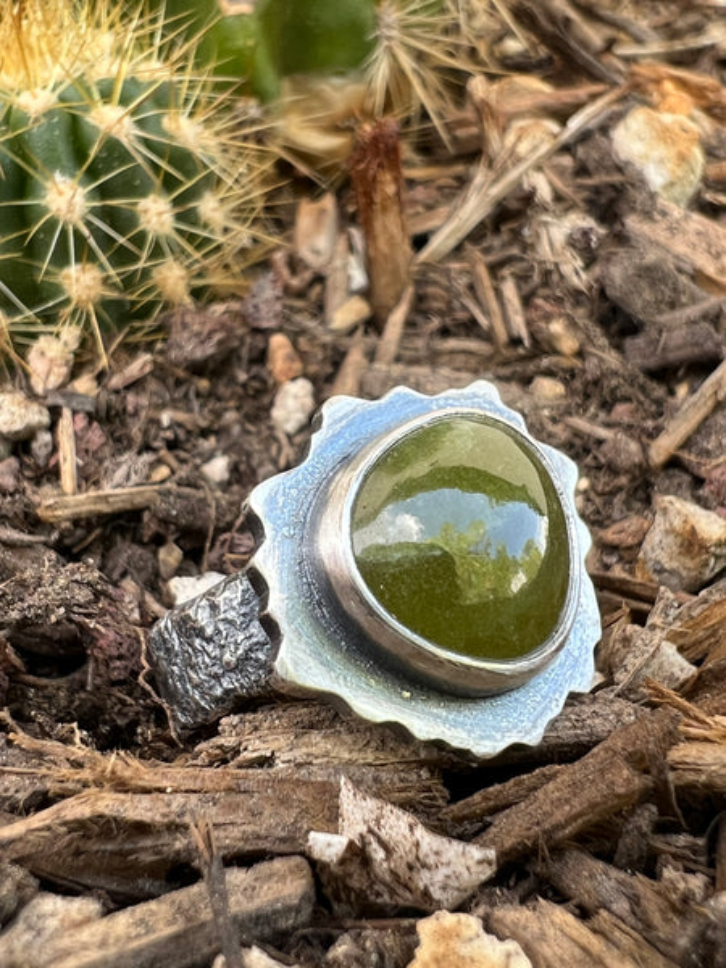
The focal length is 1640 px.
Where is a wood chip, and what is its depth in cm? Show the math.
Pixel: (586, 789)
Edges: (497, 851), (676, 723)
Span in pixels = sqrt((676 - 497)^2 + (851 - 723)^2) = 220 px
Real span: about 1.2 cm
Distance = focal length * real span / span in pixels = 1640 * 1.2 / 220 = 8.9 cm
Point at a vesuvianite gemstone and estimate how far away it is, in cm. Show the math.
Pixel: (465, 538)
Edges: (413, 431), (520, 654)
Span in pixels = sqrt((520 - 413)^2 + (654 - 431)^2) = 247 px
Real span: about 1.4 cm
Distance = focal length * real span / span in pixels = 1640 * 1.4 / 247 = 9.3 cm
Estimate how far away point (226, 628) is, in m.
0.10
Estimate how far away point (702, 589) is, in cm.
11.0
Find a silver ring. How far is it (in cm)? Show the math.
Pixel: (367, 630)
Edges: (308, 455), (531, 742)
Span in pixels = sqrt((531 - 308)^2 + (742 - 455)^2) = 363 px
Real span: about 2.2 cm
Distance = focal length * real span / span in pixels = 1640 * 2.2 / 363 = 9.9 cm
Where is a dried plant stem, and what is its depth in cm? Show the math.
Pixel: (383, 215)
Edges: (376, 121), (381, 328)
Span in pixels = sqrt((381 - 376)^2 + (328 - 121)^2) = 207 px
Real span: about 1.6 cm
Distance = focal length * real span / span in pixels = 1640 * 1.6 / 207 = 12.7 cm
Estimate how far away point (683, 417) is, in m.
0.12
